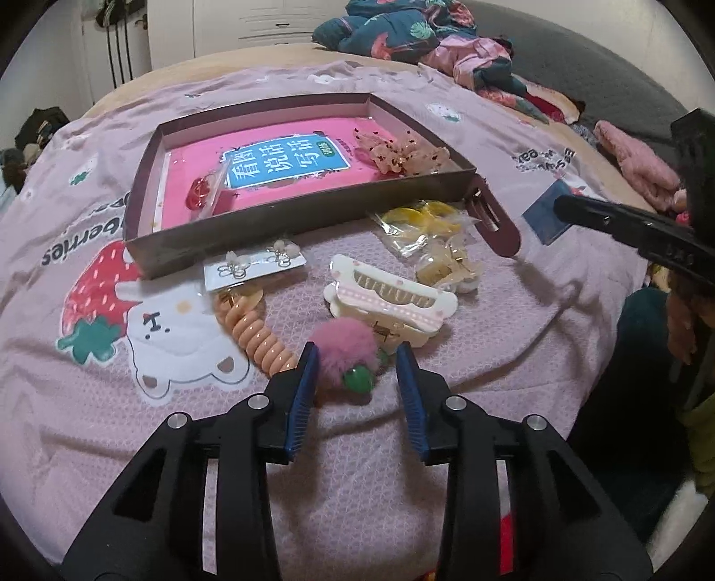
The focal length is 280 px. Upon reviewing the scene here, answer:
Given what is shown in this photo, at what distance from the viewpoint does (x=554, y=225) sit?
0.155 metres

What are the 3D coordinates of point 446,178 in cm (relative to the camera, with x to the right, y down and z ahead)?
(7.8, -9.4, 22.2)

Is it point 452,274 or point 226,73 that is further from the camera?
point 226,73

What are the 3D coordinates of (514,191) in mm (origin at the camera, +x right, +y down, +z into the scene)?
(192, -114, 283)

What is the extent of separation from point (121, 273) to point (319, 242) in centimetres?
16.1

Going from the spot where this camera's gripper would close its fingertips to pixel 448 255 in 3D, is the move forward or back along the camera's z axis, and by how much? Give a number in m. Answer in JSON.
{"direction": "forward", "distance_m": 0.050}

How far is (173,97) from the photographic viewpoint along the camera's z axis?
0.362 metres

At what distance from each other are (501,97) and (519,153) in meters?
0.559

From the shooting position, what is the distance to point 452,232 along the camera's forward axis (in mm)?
208

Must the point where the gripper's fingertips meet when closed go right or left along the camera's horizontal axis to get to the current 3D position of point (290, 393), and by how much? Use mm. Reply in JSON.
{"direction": "left", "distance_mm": 21}

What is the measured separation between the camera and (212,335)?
0.456 feet

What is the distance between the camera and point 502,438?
6.1cm

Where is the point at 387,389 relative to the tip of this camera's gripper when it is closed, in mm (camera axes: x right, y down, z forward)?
(16, 20, 5)

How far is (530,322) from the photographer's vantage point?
6.82 inches

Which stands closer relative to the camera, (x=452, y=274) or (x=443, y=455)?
(x=443, y=455)

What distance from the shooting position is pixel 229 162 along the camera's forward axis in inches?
9.61

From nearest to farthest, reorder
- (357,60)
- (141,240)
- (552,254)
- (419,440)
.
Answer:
(419,440), (141,240), (552,254), (357,60)

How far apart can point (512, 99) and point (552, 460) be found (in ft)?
3.478

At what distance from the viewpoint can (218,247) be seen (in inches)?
6.61

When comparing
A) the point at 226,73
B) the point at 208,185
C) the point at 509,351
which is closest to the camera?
the point at 509,351

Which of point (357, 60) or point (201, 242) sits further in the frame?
point (357, 60)

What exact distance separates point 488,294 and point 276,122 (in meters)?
0.330

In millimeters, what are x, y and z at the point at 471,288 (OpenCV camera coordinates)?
(80, 2, 183)

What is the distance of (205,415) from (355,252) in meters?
0.139

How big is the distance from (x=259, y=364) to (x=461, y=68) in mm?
1034

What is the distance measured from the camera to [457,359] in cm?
15.1

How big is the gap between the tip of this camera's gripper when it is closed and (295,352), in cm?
3.5
